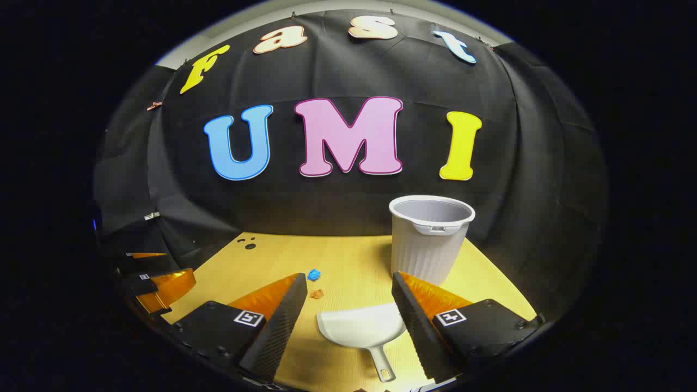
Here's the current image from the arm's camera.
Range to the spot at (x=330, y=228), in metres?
approximately 0.683 metres

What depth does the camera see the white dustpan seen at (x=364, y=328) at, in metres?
approximately 0.285 metres

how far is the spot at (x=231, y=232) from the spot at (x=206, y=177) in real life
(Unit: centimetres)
approximately 31.5 centimetres

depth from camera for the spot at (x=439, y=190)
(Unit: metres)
approximately 0.601 metres

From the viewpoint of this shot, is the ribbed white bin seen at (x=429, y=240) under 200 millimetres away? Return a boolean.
false

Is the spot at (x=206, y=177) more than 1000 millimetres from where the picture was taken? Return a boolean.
false

